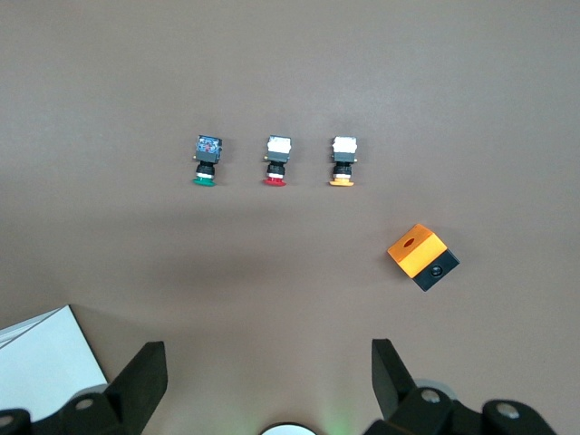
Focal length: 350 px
I need to know: is pixel (529,225) over 400mm from the camera? Return a boolean.
True
Distance of pixel (157,397) from the lens? Roughly is fine.
Along the camera's viewing axis, pixel (157,397) is 139mm out.
Please tell me the depth of pixel (11,283) as seen from the camera. Roughly is fine.
The z-distance from the camera to pixel (11,283) is 634mm.
